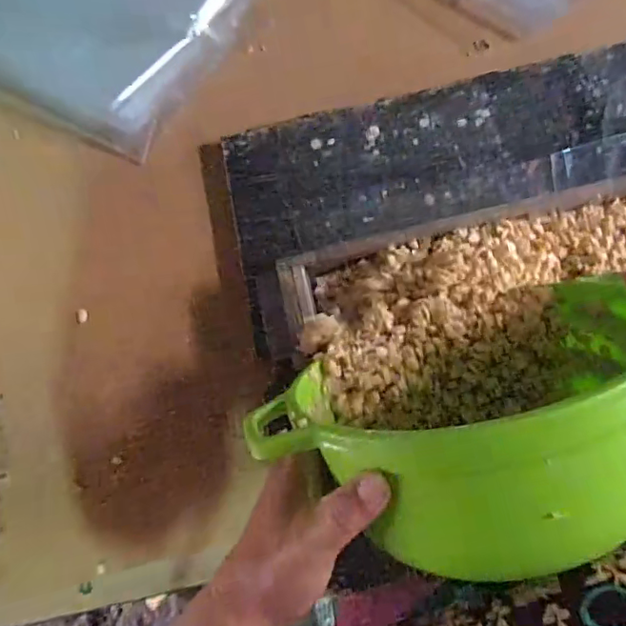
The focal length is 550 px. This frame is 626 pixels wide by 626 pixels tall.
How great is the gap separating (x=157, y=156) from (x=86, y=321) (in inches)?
6.31

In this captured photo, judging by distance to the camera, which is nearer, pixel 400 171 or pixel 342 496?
pixel 342 496

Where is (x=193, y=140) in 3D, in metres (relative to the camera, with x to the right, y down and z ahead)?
(-0.109, -0.162, 0.510)

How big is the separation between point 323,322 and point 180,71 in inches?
11.54

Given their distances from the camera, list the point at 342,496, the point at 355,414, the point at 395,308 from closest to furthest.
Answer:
the point at 342,496 → the point at 355,414 → the point at 395,308

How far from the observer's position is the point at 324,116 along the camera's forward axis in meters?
0.48

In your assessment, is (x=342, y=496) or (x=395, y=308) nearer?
(x=342, y=496)

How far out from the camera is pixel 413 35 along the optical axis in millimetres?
521

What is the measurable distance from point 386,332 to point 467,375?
61 mm

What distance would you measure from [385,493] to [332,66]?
1.416 feet

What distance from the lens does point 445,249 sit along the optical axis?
0.41 meters

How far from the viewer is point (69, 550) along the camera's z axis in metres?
0.47

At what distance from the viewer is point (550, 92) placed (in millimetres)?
468

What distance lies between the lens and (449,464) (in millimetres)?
256

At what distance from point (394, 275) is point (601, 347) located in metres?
0.15

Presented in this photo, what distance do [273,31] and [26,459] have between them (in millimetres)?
444

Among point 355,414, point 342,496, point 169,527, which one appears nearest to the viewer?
point 342,496

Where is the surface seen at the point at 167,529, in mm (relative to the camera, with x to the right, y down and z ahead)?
(-112, 167, 460)

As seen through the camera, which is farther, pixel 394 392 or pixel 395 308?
pixel 395 308

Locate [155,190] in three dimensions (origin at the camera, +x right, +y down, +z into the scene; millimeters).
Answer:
(-142, -115, 509)

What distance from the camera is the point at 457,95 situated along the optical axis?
483 millimetres

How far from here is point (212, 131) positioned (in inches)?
20.07

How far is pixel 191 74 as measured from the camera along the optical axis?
506 millimetres
